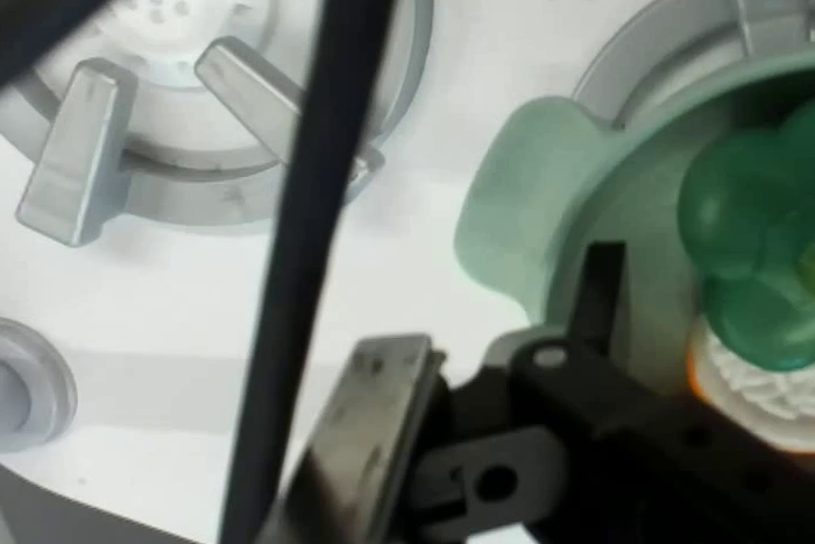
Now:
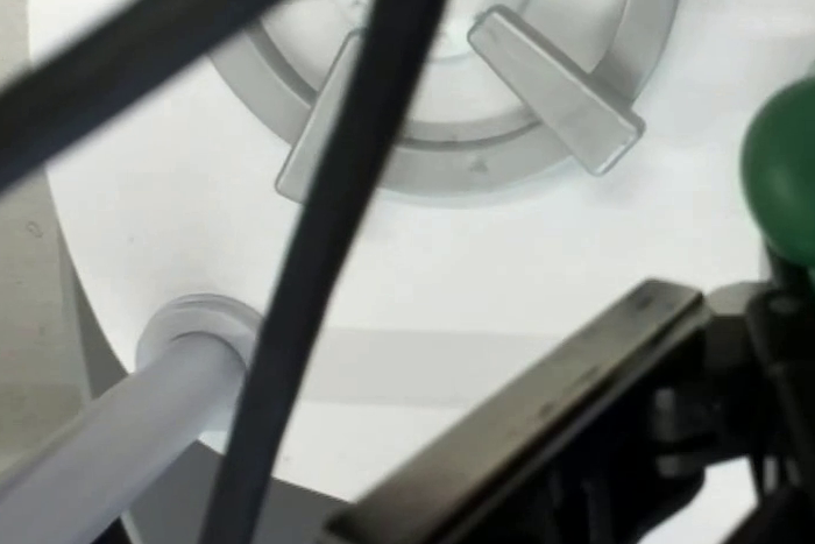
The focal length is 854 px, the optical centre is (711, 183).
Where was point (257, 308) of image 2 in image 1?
[39, 331]
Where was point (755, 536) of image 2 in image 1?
on the gripper
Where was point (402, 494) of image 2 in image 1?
on the gripper
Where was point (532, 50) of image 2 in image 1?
[257, 82]
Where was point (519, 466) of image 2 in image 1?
on the gripper
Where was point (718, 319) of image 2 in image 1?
on the gripper
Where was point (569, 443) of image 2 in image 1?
on the gripper
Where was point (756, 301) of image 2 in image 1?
on the gripper
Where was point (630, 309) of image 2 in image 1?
on the gripper
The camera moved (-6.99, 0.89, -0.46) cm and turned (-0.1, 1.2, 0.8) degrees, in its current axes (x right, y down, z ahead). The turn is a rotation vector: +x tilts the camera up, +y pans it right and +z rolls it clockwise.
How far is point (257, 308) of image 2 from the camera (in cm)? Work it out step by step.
Match in image 1: (39, 331)
Lens distortion: small
Corrected for the turn = (39, 331) rotated by (0.1, -1.2, -0.8) degrees = (12, 342)
Shift in x = 12 − 257 = -245 px
Pixels from centre = 12 − 711 = -699 px
Depth = (focal length × move right − pixels from centre × move ahead) / shift = (854 × (-6.99) − (-699) × (-0.46)) / (-245) = (-5969.46 − 321.54) / (-245) = -6291 / (-245) = 25.7 cm
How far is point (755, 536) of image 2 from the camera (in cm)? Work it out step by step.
Match in image 1: it moves with the camera, so can't triangulate
Depth by eye ≈ 8.6 cm
